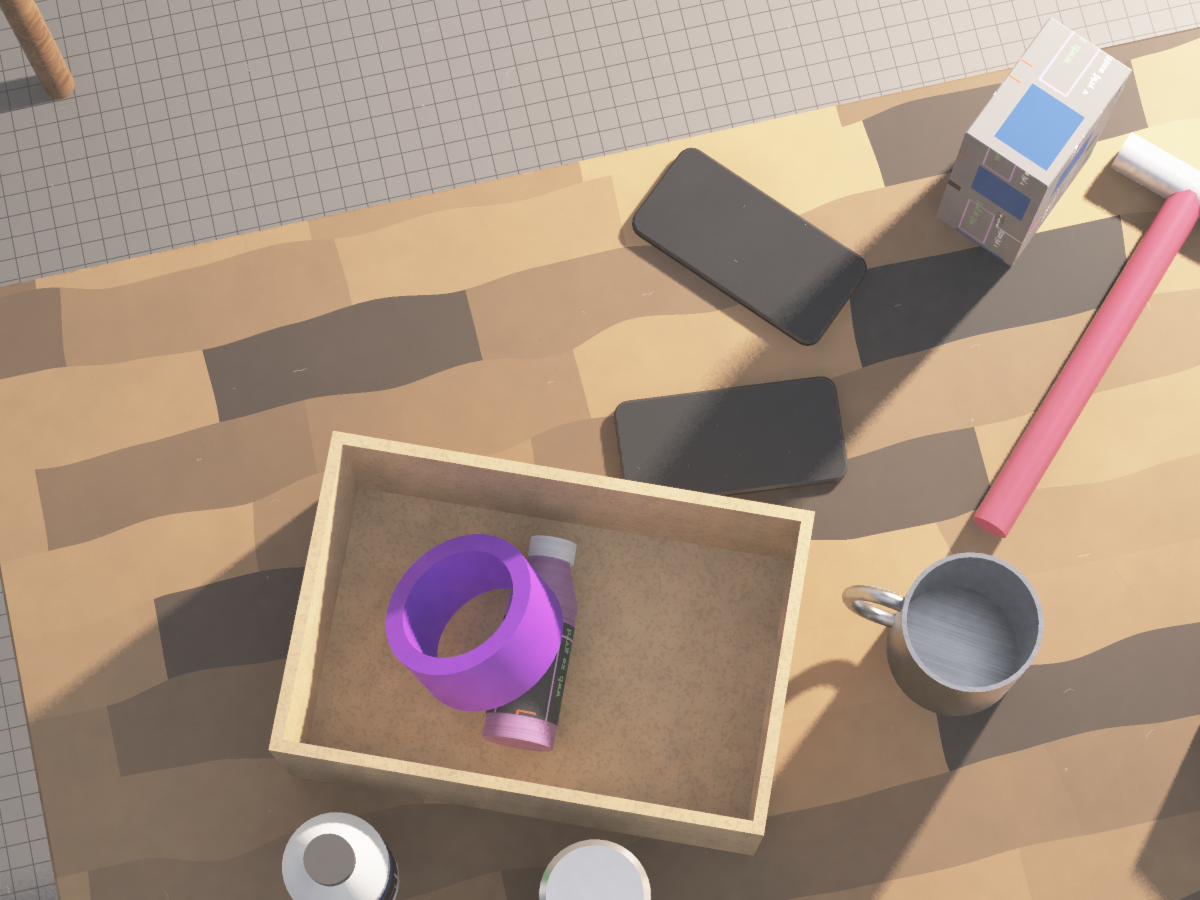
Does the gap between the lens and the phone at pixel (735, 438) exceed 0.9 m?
Yes
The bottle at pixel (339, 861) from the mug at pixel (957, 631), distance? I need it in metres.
About 0.44 m apart.
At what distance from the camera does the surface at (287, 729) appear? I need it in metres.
Depth: 1.70 m.
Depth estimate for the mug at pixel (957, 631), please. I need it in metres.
The camera is 1.82 m from the mug at pixel (957, 631).
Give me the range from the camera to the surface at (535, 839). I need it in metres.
Looks like 1.79 m.
